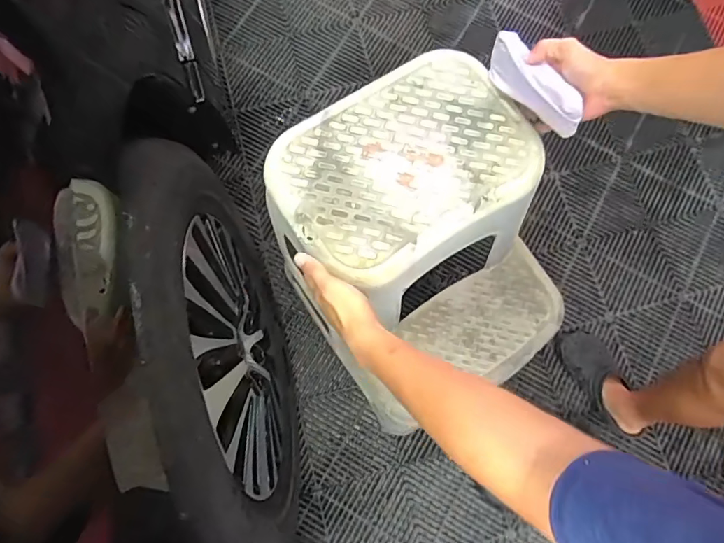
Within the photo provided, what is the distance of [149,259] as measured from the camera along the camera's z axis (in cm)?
50.8

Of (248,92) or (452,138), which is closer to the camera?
(452,138)

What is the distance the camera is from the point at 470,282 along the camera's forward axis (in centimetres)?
86.2

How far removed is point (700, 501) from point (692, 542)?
0.03 metres

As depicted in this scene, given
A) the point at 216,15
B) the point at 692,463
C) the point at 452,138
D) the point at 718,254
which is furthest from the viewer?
the point at 216,15

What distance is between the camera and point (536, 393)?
1.12 meters

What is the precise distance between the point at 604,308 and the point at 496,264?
18.63 inches

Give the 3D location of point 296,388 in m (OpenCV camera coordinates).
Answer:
(-0.157, 0.283, 1.140)

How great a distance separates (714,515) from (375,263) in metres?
0.40

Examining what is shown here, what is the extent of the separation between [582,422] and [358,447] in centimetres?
54.4

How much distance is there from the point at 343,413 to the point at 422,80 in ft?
2.63

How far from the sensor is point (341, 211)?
0.58 m

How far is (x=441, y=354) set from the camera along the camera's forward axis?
831 millimetres

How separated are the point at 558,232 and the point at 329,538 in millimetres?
935

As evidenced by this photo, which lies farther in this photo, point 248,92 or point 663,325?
point 248,92

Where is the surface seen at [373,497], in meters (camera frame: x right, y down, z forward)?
(0.029, 0.528, 1.089)

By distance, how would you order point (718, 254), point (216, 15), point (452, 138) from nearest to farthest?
point (452, 138) → point (718, 254) → point (216, 15)

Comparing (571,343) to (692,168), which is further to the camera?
(692,168)

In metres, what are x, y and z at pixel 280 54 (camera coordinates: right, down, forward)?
(-0.239, -0.641, 1.388)

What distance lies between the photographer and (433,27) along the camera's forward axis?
4.565 feet

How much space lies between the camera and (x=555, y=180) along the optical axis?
1248mm

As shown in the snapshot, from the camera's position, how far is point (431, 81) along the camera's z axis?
618 millimetres

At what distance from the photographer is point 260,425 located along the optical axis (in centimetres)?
79.1
